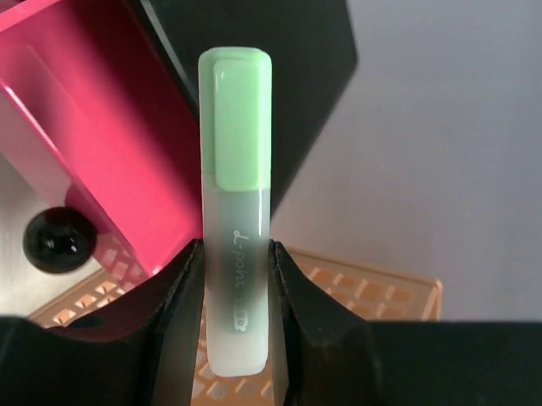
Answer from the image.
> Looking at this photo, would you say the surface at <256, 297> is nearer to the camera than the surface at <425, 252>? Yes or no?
Yes.
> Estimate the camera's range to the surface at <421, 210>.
42.0 cm.
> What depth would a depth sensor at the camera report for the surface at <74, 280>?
34.4 cm.
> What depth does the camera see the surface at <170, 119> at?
21.8 cm.
